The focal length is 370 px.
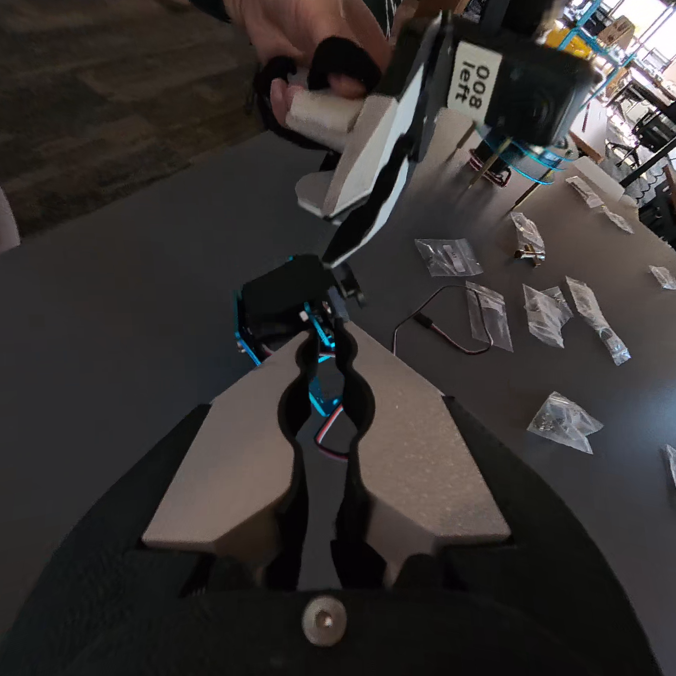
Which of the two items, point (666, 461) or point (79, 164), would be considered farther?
point (79, 164)

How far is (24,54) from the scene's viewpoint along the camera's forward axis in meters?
1.713

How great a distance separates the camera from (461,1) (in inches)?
115.15

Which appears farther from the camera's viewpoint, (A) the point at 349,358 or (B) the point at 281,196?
(B) the point at 281,196

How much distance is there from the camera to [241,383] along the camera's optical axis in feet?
0.329

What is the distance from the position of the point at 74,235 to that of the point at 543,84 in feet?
0.884

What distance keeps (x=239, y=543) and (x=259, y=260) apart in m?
0.202

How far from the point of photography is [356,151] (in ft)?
0.580

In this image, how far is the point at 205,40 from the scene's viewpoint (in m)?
2.452

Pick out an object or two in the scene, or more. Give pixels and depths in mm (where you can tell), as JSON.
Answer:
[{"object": "blue bracket", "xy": [322, 385]}, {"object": "dark table", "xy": [103, 325], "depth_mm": 177}]

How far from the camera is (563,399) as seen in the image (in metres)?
0.300

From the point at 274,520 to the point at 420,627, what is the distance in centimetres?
3.0

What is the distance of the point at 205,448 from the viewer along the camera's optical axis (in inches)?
3.14

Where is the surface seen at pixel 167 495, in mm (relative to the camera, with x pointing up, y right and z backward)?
(-30, -33, -69)

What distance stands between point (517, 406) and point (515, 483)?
0.759 ft

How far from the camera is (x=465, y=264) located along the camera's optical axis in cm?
35.0

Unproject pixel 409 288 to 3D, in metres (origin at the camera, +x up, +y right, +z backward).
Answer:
(0.038, 0.056, -0.297)

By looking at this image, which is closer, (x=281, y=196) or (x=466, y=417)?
(x=466, y=417)
